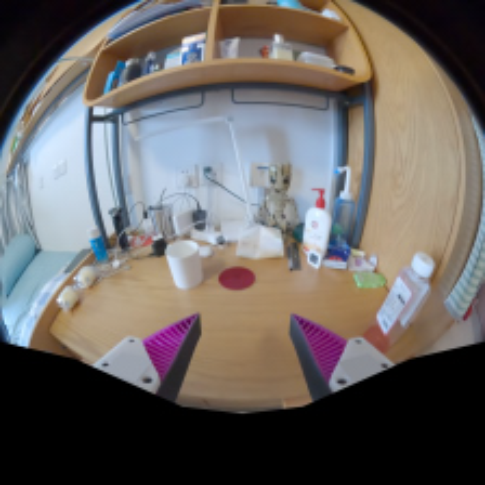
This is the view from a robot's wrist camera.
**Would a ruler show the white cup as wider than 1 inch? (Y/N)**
Y.

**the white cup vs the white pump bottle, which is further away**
The white pump bottle.

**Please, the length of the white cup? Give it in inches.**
4.4 inches.

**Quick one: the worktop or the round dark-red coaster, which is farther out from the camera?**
The round dark-red coaster.

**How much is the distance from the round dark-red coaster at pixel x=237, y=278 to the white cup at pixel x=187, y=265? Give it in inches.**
5.0 inches.

